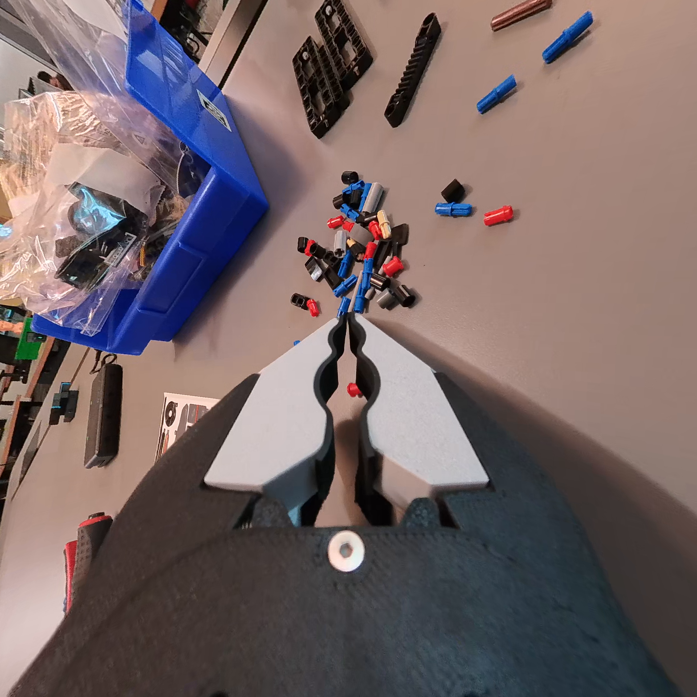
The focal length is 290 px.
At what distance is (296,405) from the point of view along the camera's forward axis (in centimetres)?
8.3

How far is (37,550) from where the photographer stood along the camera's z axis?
0.544 m

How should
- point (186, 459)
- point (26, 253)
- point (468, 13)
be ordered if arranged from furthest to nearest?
point (26, 253)
point (468, 13)
point (186, 459)

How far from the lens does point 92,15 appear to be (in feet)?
0.617

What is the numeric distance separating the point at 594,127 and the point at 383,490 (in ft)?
0.470

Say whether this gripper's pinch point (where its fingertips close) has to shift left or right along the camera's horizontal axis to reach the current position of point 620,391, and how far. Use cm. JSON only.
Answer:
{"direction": "right", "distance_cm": 8.1}

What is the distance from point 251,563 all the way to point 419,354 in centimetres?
10.2

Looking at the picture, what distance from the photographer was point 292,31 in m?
0.277

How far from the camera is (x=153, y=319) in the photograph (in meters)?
0.264

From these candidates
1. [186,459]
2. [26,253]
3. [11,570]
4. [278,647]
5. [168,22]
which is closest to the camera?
[278,647]

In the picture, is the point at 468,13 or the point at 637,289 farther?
the point at 468,13

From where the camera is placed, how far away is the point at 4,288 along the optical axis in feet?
0.663

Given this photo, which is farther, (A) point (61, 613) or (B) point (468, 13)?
(A) point (61, 613)

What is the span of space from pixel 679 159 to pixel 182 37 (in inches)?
169.79

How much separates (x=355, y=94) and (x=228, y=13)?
16.68 inches

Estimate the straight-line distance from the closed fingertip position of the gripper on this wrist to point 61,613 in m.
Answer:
0.569

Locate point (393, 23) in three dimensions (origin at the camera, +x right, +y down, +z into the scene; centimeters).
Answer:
(2.9, -20.7, 18.6)

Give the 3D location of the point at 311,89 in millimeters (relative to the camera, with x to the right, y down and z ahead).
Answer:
(-29, -199, 225)

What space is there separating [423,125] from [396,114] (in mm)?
18

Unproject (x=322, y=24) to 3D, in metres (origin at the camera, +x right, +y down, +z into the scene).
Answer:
(-0.020, -0.252, 0.228)

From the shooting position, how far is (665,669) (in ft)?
0.238

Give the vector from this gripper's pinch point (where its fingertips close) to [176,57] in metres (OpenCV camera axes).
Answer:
(-0.164, -0.261, 0.127)

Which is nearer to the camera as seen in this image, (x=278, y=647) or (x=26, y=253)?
(x=278, y=647)

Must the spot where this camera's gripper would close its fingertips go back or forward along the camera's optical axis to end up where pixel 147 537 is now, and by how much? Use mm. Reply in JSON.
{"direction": "back", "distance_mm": 97}

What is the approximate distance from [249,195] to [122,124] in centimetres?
7.6

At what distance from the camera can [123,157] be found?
0.239 metres

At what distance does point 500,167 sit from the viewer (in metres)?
0.124
